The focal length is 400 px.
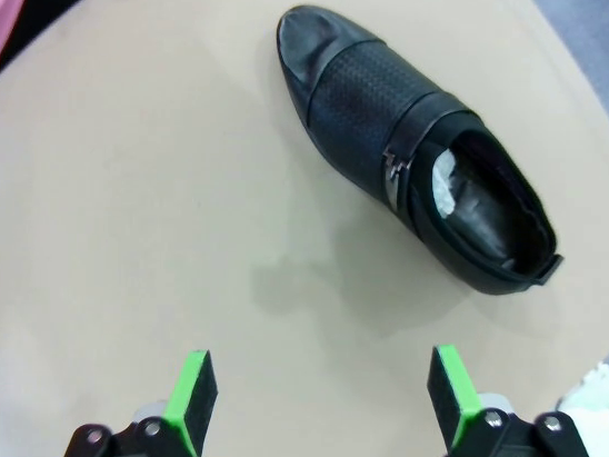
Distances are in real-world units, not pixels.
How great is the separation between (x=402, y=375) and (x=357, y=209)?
143 millimetres

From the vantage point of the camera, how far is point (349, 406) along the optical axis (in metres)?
0.317

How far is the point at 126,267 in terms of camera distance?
320mm

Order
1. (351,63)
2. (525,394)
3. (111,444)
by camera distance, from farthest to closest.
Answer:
(525,394), (351,63), (111,444)

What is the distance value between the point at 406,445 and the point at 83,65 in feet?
1.503

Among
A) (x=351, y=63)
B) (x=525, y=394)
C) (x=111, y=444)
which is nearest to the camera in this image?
(x=111, y=444)

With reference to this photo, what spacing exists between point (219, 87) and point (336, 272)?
181mm

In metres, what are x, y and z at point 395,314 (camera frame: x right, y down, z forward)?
(0.073, 0.069, 0.317)

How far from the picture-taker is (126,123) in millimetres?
321

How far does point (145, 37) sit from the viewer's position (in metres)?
0.321

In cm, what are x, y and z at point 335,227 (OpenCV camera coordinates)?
(2.4, -0.1, 31.8)

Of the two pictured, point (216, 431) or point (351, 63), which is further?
point (216, 431)

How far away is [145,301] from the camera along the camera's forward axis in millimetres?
320

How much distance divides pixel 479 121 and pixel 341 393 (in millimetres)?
235

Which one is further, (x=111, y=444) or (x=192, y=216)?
(x=192, y=216)

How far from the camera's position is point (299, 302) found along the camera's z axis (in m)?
0.318

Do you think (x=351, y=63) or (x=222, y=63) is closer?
(x=351, y=63)

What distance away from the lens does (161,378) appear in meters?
0.319

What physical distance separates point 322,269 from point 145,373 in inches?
7.09

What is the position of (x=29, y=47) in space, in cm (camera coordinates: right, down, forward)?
(-28.8, -19.1, 32.3)

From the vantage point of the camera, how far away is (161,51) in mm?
321

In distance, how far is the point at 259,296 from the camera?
31.8cm

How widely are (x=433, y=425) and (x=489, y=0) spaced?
1.308ft
